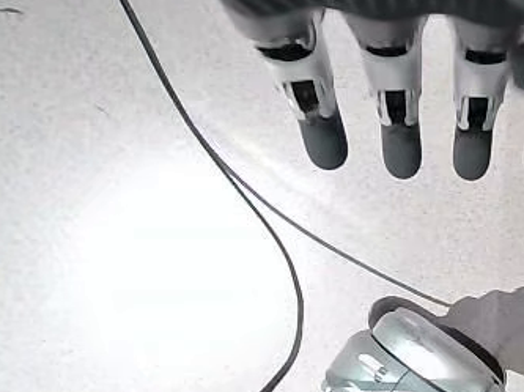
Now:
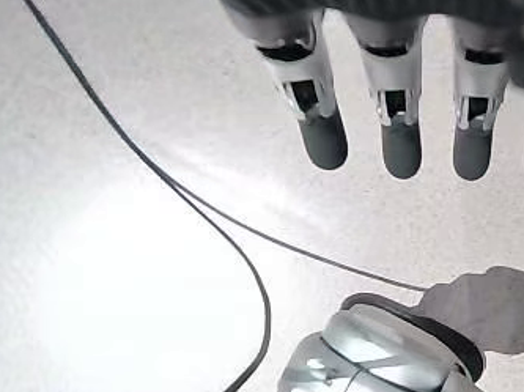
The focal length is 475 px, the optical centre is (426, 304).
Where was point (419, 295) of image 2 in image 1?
[446, 306]
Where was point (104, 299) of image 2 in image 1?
[147, 273]
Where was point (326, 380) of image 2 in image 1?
[376, 376]
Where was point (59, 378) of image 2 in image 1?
[93, 343]
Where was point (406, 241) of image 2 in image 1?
[442, 252]
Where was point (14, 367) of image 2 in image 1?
[53, 327]
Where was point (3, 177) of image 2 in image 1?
[68, 145]
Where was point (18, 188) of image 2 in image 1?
[80, 157]
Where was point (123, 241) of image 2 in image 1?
[172, 219]
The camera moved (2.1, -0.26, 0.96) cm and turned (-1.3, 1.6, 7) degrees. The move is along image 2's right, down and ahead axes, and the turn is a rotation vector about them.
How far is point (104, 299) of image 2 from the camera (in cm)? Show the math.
In image 1: (147, 273)
Lens distortion: too large to triangulate
Depth ≈ 60.6 cm
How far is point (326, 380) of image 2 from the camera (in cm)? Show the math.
In image 1: (376, 376)
Lens distortion: small
Corrected for the turn = (376, 376) rotated by (1.3, -1.6, -7) degrees = (371, 372)
Disparity in x = 371 - 326 = 45 px
Pixels from centre = 371 - 426 = -55 px
Depth = (focal length × move right - pixels from centre × move ahead) / disparity = (475 × 2.1 - (-55) × 0.96) / 45 = (997.5 - (-52.8)) / 45 = 1050.3 / 45 = 23.3 cm
